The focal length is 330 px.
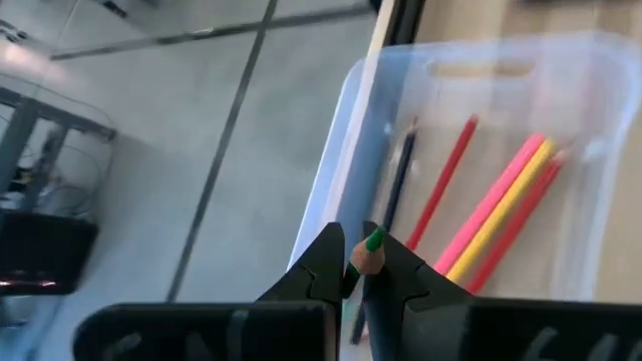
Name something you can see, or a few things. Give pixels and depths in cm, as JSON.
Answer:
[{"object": "green-tipped pencil", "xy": [369, 252], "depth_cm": 7.9}]

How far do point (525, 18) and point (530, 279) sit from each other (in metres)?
0.188

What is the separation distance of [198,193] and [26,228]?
3.709 ft

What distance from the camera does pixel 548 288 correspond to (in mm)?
188

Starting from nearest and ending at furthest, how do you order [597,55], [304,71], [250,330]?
1. [250,330]
2. [597,55]
3. [304,71]

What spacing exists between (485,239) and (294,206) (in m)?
1.244

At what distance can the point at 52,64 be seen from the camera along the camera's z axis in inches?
147.31

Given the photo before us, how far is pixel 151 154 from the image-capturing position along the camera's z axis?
2.209 meters

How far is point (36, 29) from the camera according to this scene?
3.798 metres

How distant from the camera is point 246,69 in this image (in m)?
1.900

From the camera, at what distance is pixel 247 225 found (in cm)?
155.3

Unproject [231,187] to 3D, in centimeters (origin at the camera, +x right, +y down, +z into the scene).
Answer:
(-47.8, 1.8, 168.7)

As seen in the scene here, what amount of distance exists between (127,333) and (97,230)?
2.814m

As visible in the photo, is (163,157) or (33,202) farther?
(33,202)

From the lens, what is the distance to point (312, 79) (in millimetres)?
1587

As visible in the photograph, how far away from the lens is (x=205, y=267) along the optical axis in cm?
162.8

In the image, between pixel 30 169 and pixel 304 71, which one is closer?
pixel 304 71

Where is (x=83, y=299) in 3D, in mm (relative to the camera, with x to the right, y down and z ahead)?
(-1626, 787, 2183)
